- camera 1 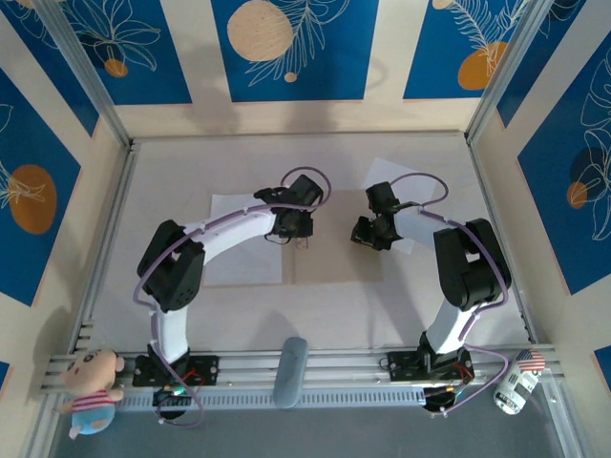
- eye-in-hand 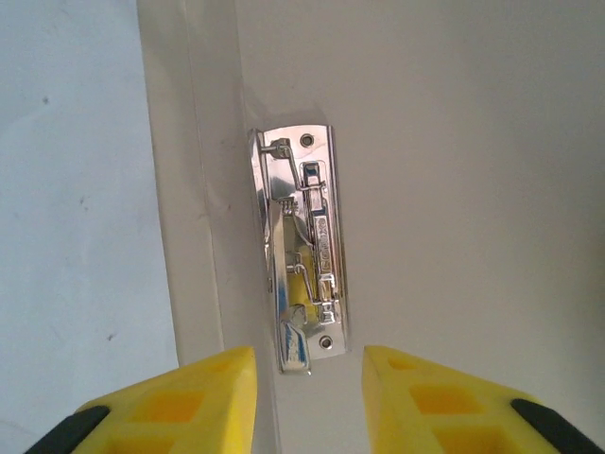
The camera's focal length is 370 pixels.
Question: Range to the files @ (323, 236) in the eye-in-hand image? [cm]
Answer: 16.4 centimetres.

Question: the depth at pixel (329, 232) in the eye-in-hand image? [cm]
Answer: 16.4 centimetres.

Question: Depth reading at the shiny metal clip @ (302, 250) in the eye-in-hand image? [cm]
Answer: 16.3 centimetres.

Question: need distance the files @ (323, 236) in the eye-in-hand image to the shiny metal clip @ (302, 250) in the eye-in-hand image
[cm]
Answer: 1.1 centimetres.

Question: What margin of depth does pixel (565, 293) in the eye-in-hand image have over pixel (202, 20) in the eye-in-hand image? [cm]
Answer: 2.7 centimetres.

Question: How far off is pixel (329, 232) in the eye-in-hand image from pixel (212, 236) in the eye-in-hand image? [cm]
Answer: 5.1 centimetres.

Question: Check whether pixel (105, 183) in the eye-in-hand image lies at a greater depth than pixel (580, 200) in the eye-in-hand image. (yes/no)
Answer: No.

